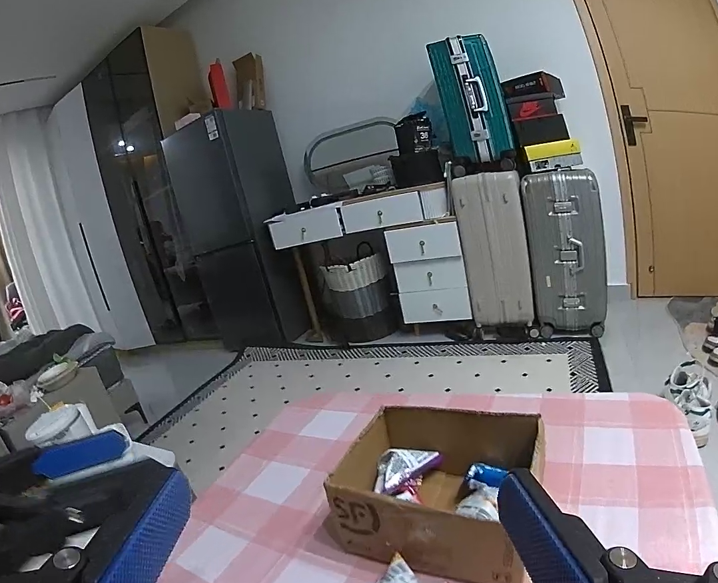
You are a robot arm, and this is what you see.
**Question:** how far away is the spot at column 551, row 449 from the camera in this shot
**Answer:** roughly 1.5 ft

**Question:** Kindly provide the distance between the spot at column 669, row 533 and the spot at column 111, row 66.
**Answer:** roughly 11.9 ft

**Question:** Checking: how far is the spot at column 30, row 366 from the spot at column 593, row 244?
**Answer:** roughly 8.5 ft

**Question:** 4 ft: is the spot at column 593, row 244 farther than that from the camera? True or false?
**Answer:** true

**Question:** Measure the spot at column 426, row 495 to the spot at column 551, row 449, straight line.
**Answer:** roughly 0.6 ft

